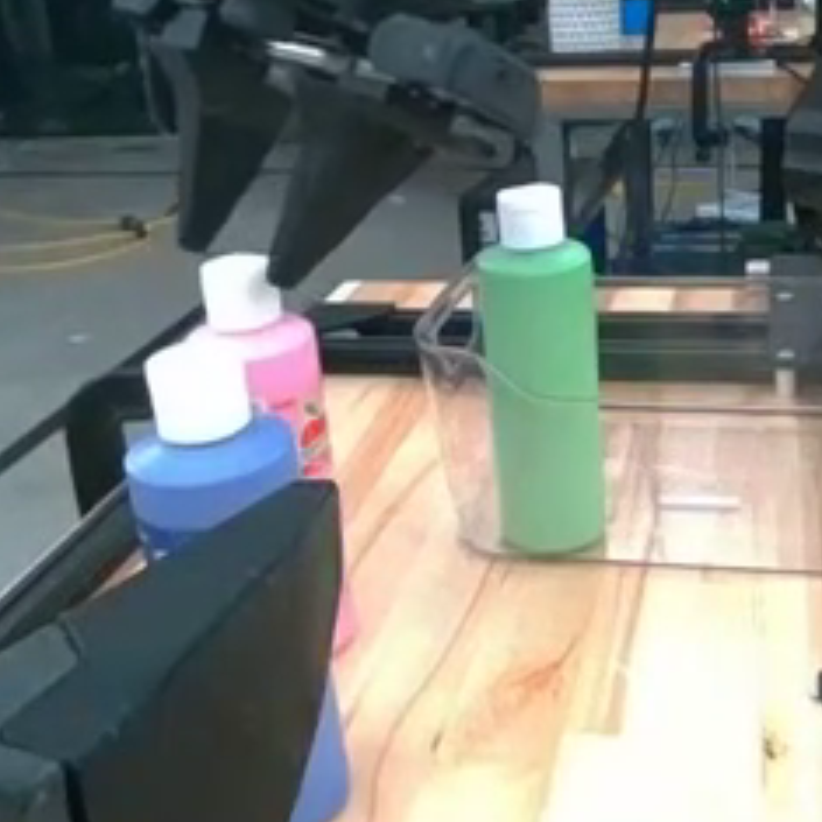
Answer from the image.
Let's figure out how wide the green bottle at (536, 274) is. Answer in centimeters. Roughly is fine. 5
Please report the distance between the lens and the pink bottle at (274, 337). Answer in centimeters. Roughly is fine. 42
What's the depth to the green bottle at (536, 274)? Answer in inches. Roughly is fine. 18
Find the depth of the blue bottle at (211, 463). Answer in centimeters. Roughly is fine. 32
